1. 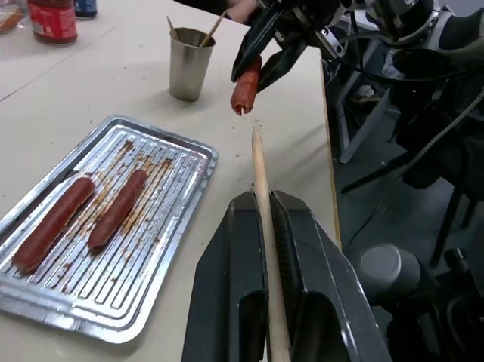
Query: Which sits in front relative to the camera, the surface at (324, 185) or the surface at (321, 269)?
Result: the surface at (321, 269)
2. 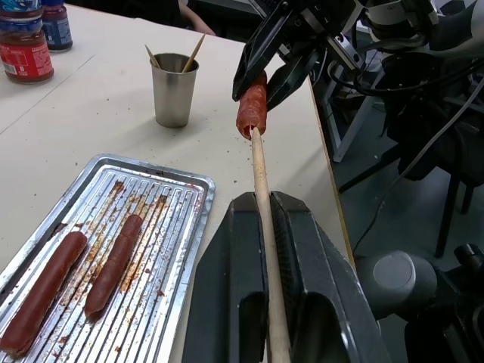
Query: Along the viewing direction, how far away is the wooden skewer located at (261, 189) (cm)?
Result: 9.9 centimetres
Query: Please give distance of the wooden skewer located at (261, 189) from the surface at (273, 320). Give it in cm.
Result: 4.4 centimetres
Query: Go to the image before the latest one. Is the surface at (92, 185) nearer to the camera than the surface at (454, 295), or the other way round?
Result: the surface at (92, 185)
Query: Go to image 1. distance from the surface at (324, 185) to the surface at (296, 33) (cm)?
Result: 19.2 centimetres
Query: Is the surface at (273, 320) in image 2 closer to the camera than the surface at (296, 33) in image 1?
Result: yes
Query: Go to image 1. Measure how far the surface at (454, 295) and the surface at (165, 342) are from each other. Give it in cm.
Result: 35.5 centimetres
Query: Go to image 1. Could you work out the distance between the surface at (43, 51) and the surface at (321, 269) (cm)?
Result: 55.3 centimetres
